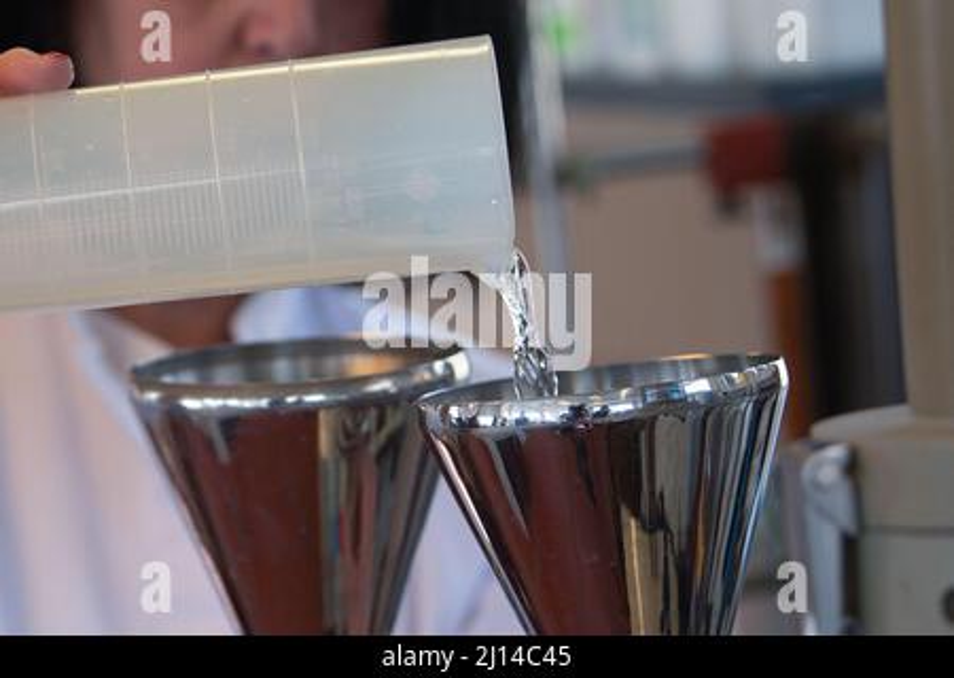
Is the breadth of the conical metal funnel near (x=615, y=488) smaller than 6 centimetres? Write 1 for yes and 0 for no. 0
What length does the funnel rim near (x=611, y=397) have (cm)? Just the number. 10.4
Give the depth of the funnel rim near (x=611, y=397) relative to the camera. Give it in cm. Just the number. 72.7
